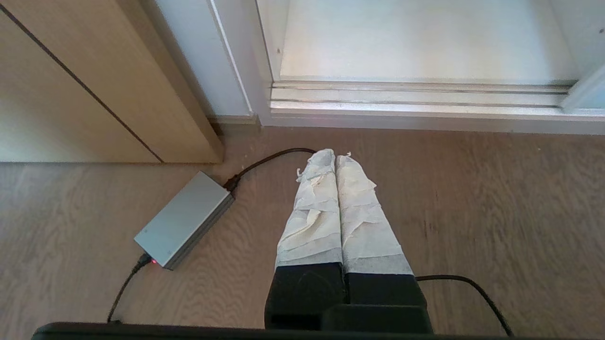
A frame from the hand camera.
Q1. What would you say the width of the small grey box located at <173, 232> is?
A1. I'd estimate 11 cm.

